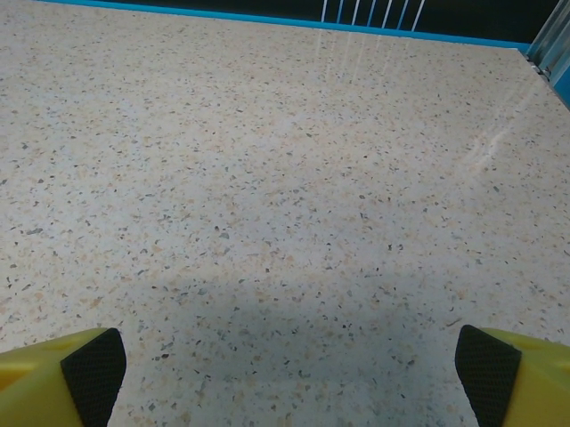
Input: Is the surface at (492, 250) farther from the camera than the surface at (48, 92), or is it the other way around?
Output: surface at (48, 92)
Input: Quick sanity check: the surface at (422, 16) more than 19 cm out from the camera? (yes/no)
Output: yes
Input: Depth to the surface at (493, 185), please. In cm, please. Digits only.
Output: 24.4
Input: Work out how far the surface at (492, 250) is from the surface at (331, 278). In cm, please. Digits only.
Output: 10.3
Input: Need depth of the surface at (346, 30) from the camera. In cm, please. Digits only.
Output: 39.2
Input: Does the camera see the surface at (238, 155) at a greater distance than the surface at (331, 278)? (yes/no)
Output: yes
